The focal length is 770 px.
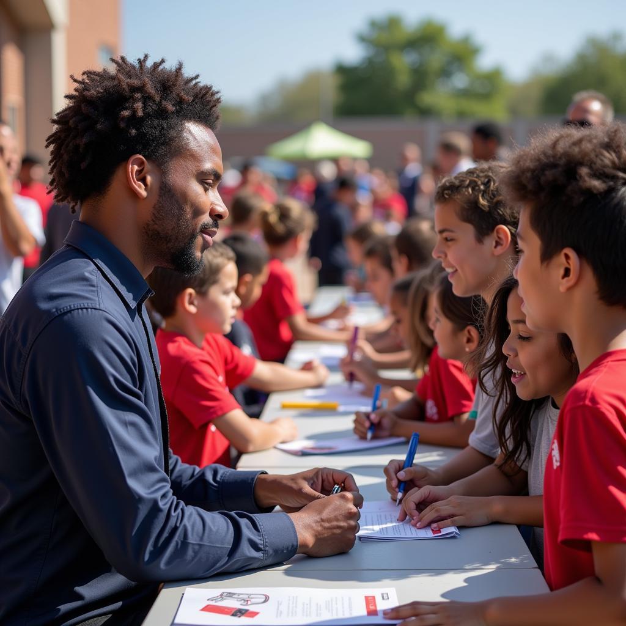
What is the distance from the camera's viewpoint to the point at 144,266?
1925 mm

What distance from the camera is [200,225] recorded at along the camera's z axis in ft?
6.42

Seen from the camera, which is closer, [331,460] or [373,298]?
[331,460]

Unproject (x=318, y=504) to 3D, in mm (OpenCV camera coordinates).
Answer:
(14, 471, 1896)

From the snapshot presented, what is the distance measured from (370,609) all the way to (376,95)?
2739 inches

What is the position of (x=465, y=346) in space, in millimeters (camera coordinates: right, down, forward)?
(572, 127, 2889)

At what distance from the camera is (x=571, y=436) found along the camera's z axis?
1341 mm

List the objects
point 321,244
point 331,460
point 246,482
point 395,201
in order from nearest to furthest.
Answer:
1. point 246,482
2. point 331,460
3. point 321,244
4. point 395,201

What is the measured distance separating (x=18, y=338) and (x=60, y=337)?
111 mm

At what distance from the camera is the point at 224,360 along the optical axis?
3420 millimetres

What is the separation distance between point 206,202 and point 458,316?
1301mm

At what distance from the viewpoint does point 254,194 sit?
7223 millimetres

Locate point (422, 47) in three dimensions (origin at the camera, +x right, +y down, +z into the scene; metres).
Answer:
(10.20, -24.69, 71.62)

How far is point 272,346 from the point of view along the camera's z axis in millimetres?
5320

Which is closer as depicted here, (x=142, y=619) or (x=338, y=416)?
(x=142, y=619)

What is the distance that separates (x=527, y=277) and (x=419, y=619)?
688mm

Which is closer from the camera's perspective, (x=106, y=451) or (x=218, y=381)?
(x=106, y=451)

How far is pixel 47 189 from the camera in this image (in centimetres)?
218

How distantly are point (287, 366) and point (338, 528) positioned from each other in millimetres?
2624

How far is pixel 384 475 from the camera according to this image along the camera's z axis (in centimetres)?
252

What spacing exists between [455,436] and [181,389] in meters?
1.01

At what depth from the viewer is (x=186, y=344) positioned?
291cm

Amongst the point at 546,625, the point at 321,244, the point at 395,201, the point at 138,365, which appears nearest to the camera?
the point at 546,625
